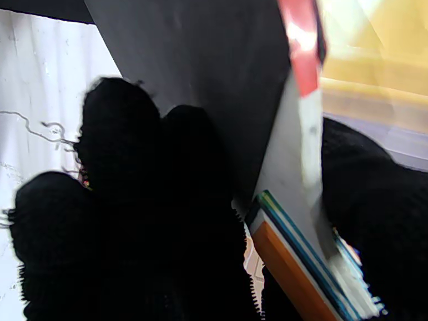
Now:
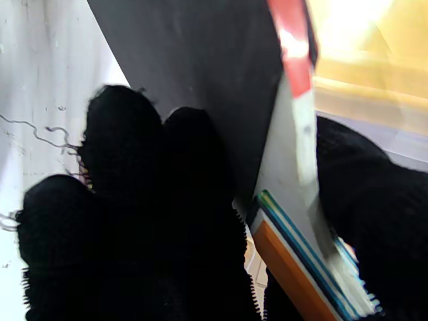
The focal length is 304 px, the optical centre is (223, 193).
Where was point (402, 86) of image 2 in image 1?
[394, 82]
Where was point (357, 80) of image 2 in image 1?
[349, 77]
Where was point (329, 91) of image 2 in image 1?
[321, 89]
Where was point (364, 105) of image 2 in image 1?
[356, 102]
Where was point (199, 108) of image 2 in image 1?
on the gripper
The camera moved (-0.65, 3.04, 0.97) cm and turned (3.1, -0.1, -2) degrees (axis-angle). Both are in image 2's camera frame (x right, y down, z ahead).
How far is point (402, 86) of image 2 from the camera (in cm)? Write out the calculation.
In image 1: (394, 82)
Lens distortion: small
Without the rotation = (394, 82) rotated by (-3.1, 0.1, 2) degrees = (395, 106)
Disparity in y = 106 − 86 = 20 px
Pixels from centre = 106 − 193 = -87 px
Depth = (focal length × move down − pixels from centre × move ahead) ÷ disparity = (304 × 3.04 − (-87) × 0.97) ÷ 20 = (924.16 − (-84.39)) ÷ 20 = 1008.55 ÷ 20 = 50.4 cm
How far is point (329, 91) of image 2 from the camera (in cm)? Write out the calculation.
In image 1: (321, 89)
Lens distortion: small
Without the rotation = (321, 89) rotated by (-3.1, 0.1, 2) degrees = (323, 110)
Disparity in y = 110 − 91 = 19 px
Pixels from centre = 110 − 193 = -83 px
Depth = (focal length × move down − pixels from centre × move ahead) ÷ disparity = (304 × 3.04 − (-83) × 0.97) ÷ 19 = (924.16 − (-80.51)) ÷ 19 = 1004.67 ÷ 19 = 52.9 cm
